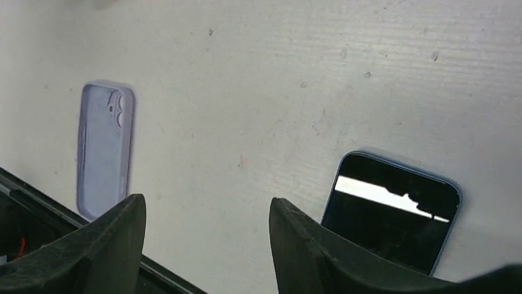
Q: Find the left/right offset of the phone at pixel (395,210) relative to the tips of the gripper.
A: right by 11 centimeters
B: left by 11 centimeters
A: A: right by 11 centimeters
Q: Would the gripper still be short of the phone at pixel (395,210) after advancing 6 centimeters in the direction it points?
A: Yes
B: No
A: B: No
